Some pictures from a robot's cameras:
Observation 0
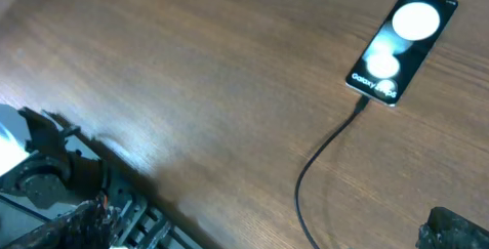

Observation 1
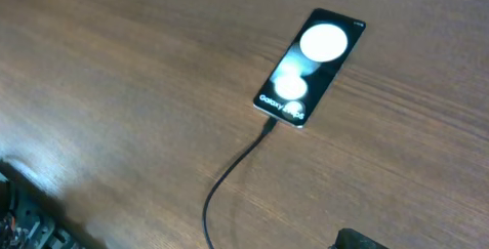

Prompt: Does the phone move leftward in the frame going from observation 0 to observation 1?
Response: Yes

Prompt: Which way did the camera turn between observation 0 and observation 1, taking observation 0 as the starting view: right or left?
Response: Right

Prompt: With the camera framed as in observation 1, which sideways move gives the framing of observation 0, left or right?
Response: Left

